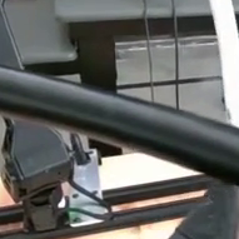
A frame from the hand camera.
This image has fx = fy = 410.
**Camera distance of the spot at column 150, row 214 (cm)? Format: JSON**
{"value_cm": 62.7}

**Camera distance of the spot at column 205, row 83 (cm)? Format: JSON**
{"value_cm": 282.9}

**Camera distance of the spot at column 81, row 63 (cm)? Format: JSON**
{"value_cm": 91.9}

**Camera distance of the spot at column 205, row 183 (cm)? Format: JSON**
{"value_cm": 66.5}

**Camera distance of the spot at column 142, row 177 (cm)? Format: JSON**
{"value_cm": 71.7}

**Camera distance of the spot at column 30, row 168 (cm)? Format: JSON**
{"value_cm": 54.1}

